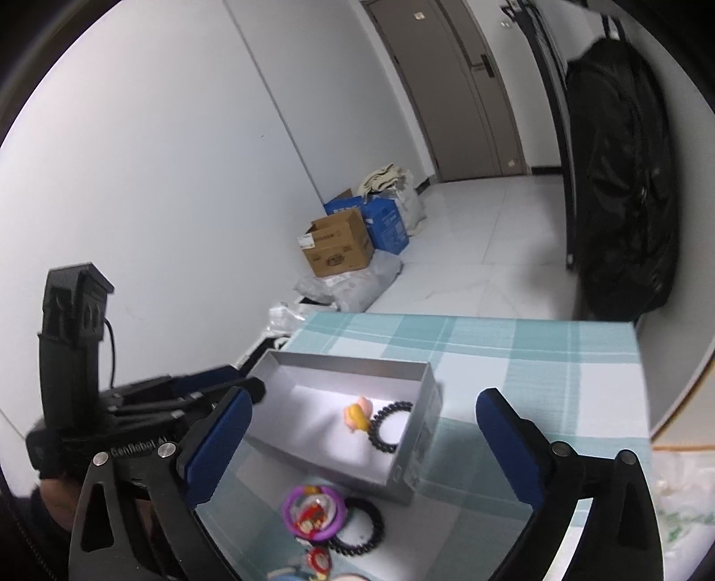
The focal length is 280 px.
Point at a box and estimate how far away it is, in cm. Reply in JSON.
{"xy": [336, 245], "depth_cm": 112.1}
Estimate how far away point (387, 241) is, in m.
1.334
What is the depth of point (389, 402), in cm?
24.7
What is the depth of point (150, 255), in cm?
71.6
